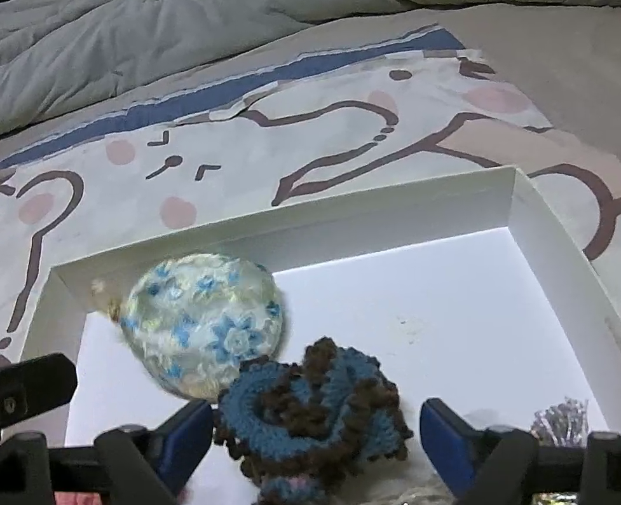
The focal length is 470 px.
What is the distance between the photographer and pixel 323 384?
7.05 inches

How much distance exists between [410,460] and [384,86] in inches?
14.19

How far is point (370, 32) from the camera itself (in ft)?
1.958

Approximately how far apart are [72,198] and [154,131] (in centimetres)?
11.0

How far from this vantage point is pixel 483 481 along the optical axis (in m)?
0.068

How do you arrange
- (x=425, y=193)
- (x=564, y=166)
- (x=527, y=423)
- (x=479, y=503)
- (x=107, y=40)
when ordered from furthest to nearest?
(x=107, y=40)
(x=564, y=166)
(x=425, y=193)
(x=527, y=423)
(x=479, y=503)

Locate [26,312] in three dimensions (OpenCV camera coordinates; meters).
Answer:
(-0.225, 0.043, 0.324)

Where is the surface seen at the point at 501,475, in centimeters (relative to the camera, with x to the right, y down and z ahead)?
(3.3, 3.8, 7.0)

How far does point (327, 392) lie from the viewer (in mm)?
176

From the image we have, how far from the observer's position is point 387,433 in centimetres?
18.0

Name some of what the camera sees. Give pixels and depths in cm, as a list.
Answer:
- pouch (203, 332): 24.8 cm
- lilac tassel (562, 418): 16.1 cm
- box floor (438, 294): 27.4 cm

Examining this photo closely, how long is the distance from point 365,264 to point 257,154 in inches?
6.62

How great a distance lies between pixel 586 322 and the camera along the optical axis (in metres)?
0.218

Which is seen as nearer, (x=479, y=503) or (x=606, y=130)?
(x=479, y=503)

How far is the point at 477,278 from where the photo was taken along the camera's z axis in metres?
0.277

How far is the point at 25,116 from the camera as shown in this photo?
23.25 inches

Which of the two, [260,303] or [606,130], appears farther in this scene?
[606,130]

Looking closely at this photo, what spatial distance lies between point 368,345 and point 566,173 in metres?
0.193
